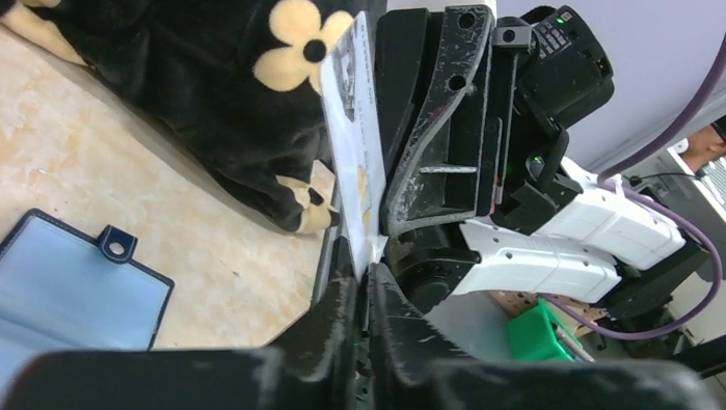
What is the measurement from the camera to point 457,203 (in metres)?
0.22

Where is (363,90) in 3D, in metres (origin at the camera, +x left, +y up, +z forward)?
(0.000, 0.034, 0.133)

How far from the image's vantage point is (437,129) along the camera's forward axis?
19.0cm

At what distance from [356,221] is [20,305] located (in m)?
0.23

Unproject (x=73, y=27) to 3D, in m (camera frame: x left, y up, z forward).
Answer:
(0.238, 0.146, 0.367)

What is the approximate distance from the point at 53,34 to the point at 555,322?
2.512 ft

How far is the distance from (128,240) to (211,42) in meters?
0.18

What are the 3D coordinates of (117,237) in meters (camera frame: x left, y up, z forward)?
(0.165, -0.022, 0.300)

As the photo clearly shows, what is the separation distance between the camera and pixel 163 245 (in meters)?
0.35

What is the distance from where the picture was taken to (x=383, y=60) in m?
0.22

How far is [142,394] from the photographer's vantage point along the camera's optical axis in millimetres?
31

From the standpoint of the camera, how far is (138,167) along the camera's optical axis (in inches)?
14.88

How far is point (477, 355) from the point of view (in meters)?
0.67

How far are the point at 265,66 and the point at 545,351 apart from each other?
2.007ft

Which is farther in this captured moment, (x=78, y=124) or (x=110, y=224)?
(x=78, y=124)

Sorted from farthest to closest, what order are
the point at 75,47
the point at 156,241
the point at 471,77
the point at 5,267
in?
the point at 75,47, the point at 156,241, the point at 5,267, the point at 471,77

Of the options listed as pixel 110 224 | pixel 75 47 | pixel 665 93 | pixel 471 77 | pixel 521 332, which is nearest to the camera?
pixel 471 77

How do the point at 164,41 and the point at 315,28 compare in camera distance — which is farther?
the point at 315,28

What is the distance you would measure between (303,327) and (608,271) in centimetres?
45.7

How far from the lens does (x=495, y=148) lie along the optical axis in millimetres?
222

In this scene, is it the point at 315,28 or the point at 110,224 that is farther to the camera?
the point at 315,28

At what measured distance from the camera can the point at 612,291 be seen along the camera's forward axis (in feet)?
1.57

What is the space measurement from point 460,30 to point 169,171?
299 millimetres
